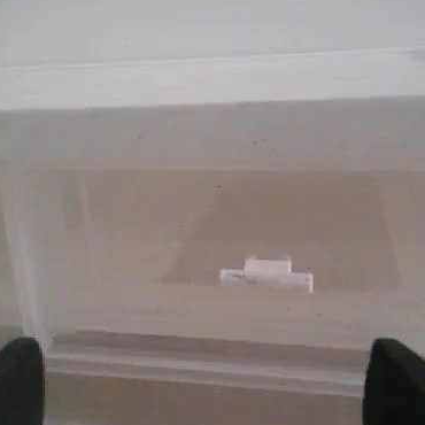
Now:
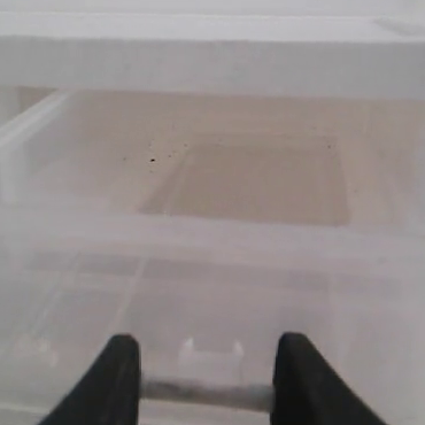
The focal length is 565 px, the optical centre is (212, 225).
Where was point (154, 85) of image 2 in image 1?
[172, 155]
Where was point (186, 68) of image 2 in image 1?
[207, 135]
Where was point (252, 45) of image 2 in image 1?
[279, 106]
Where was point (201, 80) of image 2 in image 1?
[224, 147]
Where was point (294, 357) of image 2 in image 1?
on the gripper
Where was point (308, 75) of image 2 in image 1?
[345, 136]
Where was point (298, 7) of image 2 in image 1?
[325, 41]
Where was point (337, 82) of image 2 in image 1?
[379, 143]
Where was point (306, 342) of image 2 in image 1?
on the gripper
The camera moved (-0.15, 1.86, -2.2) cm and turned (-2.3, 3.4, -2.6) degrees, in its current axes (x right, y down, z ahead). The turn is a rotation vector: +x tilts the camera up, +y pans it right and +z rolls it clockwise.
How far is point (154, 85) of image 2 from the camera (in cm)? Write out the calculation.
Match in image 1: (172, 155)
Lens distortion: small
Corrected for the turn = (172, 155) rotated by (2.3, -3.4, 2.6) degrees = (142, 129)
Shift in y = 129 - 85 = 44 px
Pixels from centre = 129 - 225 = -96 px
Depth = (focal length * move down - pixels from centre * move ahead) / shift = (565 * 1.86 - (-96) * (-2.2)) / 44 = (1050.9 - 211.2) / 44 = 839.7 / 44 = 19.1 cm
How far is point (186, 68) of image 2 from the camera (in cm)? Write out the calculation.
Match in image 1: (207, 135)
Lens distortion: small
Corrected for the turn = (207, 135) rotated by (2.3, -3.4, 2.6) degrees = (178, 110)
Shift in y = 110 - 68 = 42 px
Pixels from centre = 110 - 225 = -115 px
Depth = (focal length * move down - pixels from centre * move ahead) / shift = (565 * 1.86 - (-115) * (-2.2)) / 42 = (1050.9 - 253) / 42 = 797.9 / 42 = 19.0 cm
